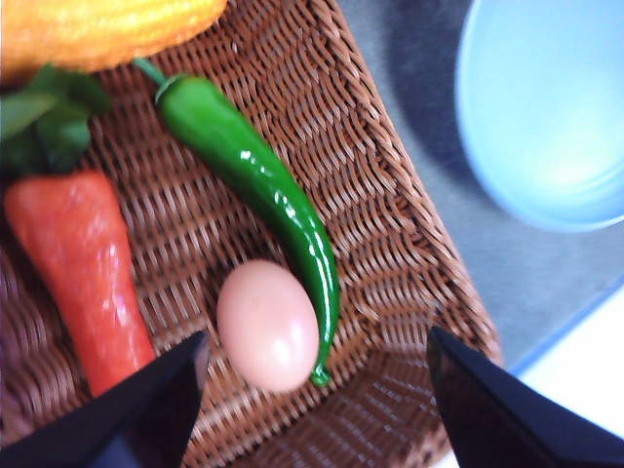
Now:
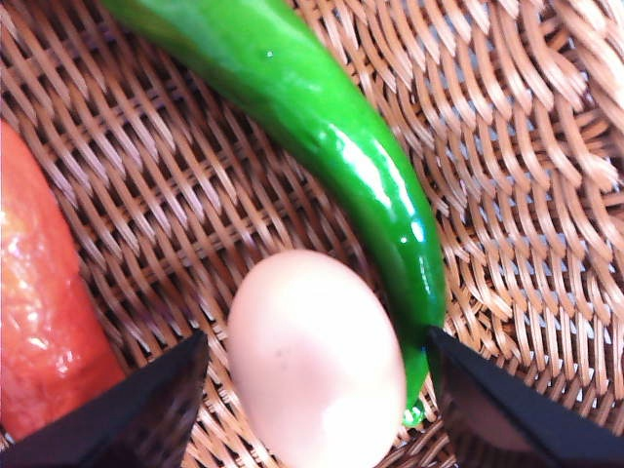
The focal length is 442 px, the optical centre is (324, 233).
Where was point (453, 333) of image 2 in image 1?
[346, 334]
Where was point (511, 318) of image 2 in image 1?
[378, 322]
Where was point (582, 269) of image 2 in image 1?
[407, 279]
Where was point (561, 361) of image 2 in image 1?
[406, 344]
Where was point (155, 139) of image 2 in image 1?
[176, 203]
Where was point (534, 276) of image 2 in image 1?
[387, 290]
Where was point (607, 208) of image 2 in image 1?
[413, 242]
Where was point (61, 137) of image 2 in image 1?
[124, 197]
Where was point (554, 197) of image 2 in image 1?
[390, 240]
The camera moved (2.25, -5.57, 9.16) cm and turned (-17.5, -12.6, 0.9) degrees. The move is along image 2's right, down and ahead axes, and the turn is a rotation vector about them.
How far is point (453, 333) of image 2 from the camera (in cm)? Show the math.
In image 1: (346, 334)
Lens distortion: small
Without the rotation = (346, 334) rotated by (17.5, 12.6, -0.9) degrees = (446, 197)
Shift in y = 197 - 333 = -136 px
Pixels from centre = 197 - 233 = -36 px
Depth = (focal length × move down - pixels from centre × move ahead) / shift = (442 × (-5.57) - (-36) × 9.16) / (-136) = (-2461.94 - (-329.76)) / (-136) = -2132.18 / (-136) = 15.7 cm
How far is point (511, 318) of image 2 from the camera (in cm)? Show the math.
In image 1: (378, 322)
Lens distortion: small
Without the rotation = (378, 322) rotated by (17.5, 12.6, -0.9) degrees = (481, 184)
Shift in y = 184 - 318 = -134 px
Pixels from centre = 184 - 233 = -49 px
Depth = (focal length × move down - pixels from centre × move ahead) / shift = (442 × (-5.57) - (-49) × 9.16) / (-134) = (-2461.94 - (-448.84)) / (-134) = -2013.1 / (-134) = 15.0 cm
